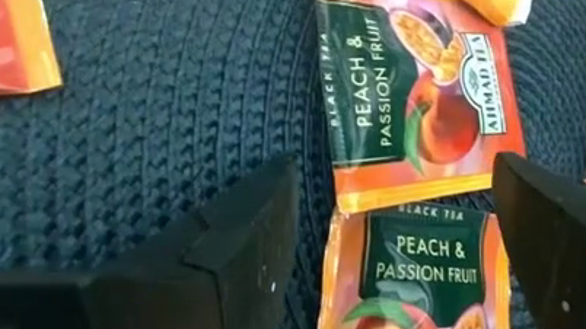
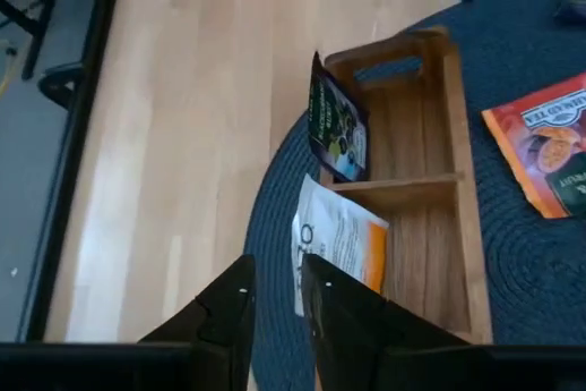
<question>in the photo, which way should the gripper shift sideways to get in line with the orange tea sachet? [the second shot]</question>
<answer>Right</answer>
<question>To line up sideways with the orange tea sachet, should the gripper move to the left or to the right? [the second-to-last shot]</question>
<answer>Right</answer>
